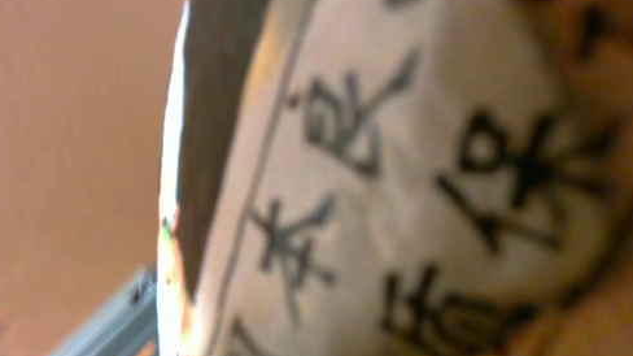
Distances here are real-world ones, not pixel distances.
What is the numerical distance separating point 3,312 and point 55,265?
0.056 meters

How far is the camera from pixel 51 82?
33.1 cm

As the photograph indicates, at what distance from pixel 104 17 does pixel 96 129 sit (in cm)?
9.5

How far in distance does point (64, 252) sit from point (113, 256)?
0.168ft

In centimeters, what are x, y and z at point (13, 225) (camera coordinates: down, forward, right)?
(4.0, 34.1, -25.4)

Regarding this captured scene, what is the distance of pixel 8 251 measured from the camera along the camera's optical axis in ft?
1.135

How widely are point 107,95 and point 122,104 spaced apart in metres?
0.016

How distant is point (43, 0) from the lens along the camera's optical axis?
31.2 centimetres

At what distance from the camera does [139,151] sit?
15.98 inches

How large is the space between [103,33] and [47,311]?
267 mm

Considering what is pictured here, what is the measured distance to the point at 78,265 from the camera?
40.1 centimetres

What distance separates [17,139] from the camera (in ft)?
1.067

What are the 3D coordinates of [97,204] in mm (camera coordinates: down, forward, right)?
(25, 393, -208)

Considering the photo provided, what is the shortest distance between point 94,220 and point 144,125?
4.07 inches

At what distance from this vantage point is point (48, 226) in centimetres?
36.5

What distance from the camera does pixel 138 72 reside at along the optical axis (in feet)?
1.248

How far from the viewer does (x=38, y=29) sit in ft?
1.029

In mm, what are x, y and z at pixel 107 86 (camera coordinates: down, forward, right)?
(-80, 364, -184)
